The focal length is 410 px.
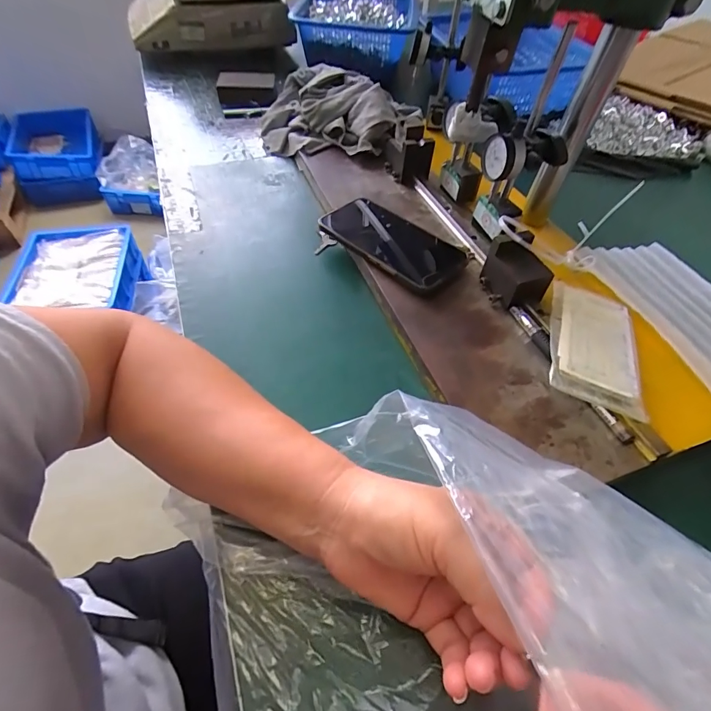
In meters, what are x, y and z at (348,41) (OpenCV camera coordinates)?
(-0.012, -0.557, 0.733)

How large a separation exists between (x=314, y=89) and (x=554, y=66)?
1.268 ft

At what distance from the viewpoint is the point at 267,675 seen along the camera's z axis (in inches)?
8.97

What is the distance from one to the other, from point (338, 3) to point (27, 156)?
6.073ft

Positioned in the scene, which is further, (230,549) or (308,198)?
(308,198)

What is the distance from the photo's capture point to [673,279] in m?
0.456

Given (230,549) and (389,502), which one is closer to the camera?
(389,502)

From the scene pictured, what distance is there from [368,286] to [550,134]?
23.2 cm

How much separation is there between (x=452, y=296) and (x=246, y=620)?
0.313 m

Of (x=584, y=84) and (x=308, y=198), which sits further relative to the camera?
(x=308, y=198)

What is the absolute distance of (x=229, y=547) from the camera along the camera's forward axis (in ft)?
0.849

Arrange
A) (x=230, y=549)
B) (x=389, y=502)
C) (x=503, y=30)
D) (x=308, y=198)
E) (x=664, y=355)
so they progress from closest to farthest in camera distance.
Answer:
(x=389, y=502) → (x=230, y=549) → (x=503, y=30) → (x=664, y=355) → (x=308, y=198)

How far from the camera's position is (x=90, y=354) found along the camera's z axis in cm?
29.6

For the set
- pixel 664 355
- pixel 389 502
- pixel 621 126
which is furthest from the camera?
pixel 621 126

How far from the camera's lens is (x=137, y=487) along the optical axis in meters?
1.035

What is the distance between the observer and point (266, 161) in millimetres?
621

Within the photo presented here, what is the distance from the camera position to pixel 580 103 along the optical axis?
1.307ft

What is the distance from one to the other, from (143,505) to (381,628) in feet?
3.261

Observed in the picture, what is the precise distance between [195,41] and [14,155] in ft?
5.292

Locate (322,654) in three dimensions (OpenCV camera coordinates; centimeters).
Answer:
(-1.9, 17.1, 23.6)

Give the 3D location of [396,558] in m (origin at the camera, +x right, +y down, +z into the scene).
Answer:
(0.021, 0.103, 0.209)

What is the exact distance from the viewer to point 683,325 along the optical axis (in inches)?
15.67

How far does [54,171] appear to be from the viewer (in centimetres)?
192.0
